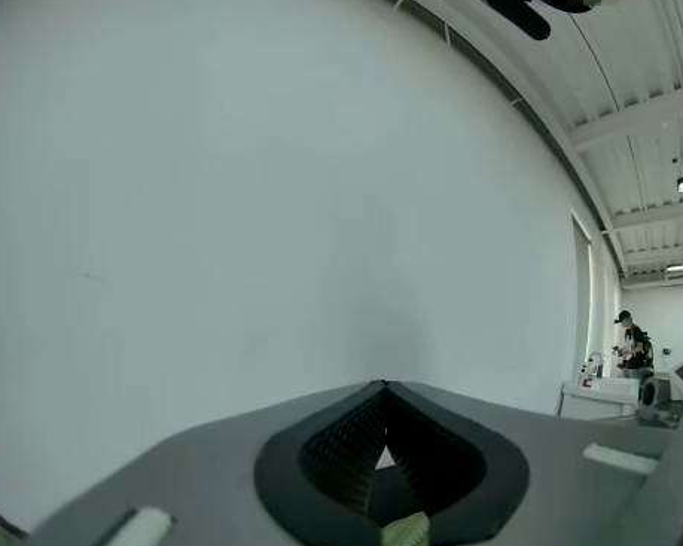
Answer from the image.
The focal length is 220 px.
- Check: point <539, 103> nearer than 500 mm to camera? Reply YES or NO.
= NO.
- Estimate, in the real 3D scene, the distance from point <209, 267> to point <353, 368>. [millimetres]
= 388
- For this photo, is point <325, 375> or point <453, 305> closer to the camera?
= point <325, 375>
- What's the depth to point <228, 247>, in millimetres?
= 457
